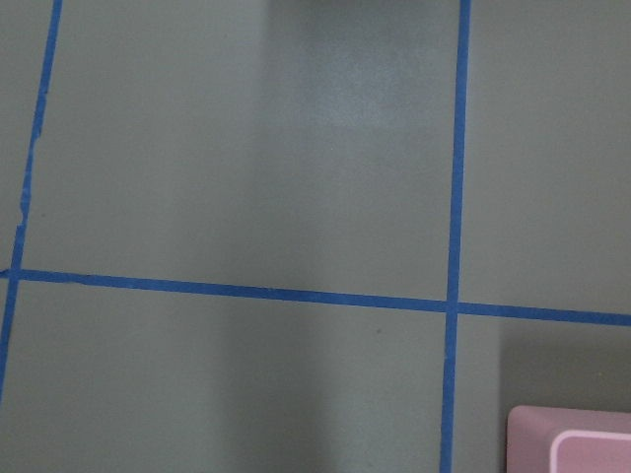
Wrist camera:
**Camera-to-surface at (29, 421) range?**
16.1 in

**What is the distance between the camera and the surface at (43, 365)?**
16.3 in

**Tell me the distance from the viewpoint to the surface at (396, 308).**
15.9 in

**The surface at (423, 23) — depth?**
17.0 in

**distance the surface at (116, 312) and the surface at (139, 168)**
5.3 in

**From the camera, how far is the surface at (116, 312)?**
16.4 in

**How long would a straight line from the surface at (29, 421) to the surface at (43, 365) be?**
2.0 in

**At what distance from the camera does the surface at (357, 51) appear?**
17.0 in

